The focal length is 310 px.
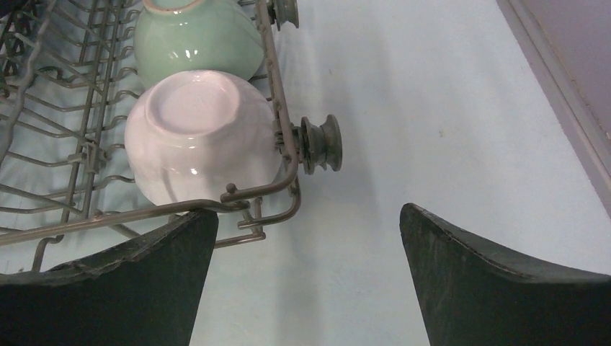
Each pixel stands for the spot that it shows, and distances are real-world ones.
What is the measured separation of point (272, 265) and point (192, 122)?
10.8cm

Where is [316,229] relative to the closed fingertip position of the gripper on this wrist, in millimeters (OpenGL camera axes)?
(7, -23, -77)

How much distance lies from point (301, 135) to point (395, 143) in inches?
5.18

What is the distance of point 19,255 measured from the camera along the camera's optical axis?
0.218 metres

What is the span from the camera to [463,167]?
0.249 metres

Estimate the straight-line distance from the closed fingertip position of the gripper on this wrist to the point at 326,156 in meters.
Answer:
0.028

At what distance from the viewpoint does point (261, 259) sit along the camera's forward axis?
216 millimetres

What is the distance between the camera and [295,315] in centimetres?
19.9

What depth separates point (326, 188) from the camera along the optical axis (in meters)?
0.241

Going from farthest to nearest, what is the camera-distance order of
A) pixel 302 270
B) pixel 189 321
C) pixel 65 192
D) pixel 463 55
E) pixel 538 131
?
pixel 463 55, pixel 538 131, pixel 65 192, pixel 302 270, pixel 189 321

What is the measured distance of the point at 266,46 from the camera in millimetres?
180

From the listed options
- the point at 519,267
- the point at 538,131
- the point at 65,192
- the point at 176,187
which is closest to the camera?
the point at 519,267

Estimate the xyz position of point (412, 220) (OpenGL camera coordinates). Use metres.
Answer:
(0.044, -0.020, -0.132)

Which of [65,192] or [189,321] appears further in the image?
[65,192]

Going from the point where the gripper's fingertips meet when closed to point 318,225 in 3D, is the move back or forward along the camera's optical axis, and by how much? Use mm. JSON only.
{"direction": "forward", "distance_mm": 78}

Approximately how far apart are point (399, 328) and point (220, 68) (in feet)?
0.779

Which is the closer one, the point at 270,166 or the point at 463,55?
the point at 270,166

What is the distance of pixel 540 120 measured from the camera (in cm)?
27.1

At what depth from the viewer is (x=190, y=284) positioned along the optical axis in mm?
117

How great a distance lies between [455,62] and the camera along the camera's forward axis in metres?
0.305

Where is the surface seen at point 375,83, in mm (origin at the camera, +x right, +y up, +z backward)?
(64, 85, -292)

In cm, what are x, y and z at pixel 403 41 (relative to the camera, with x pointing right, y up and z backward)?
(9.9, 13.7, -31.9)

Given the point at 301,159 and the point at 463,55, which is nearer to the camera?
the point at 301,159

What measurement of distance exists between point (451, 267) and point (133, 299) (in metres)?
0.091

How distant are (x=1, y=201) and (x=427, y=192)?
0.328m

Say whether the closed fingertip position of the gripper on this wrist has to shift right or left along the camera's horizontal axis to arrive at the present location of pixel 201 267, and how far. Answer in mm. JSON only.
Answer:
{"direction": "left", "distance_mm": 44}

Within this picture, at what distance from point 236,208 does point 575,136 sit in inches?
11.84
